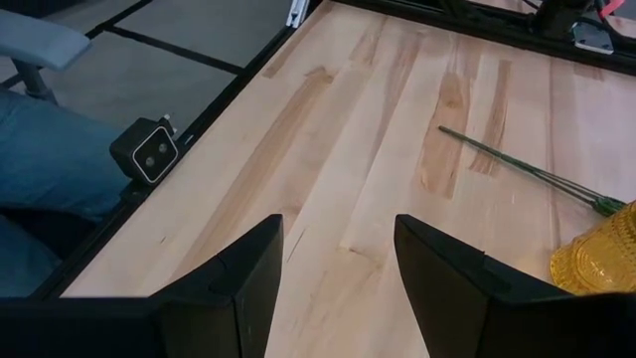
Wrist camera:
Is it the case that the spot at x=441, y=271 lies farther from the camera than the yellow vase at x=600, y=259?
nope
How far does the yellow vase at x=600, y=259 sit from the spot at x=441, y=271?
25.1 centimetres
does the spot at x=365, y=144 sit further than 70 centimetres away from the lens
nope
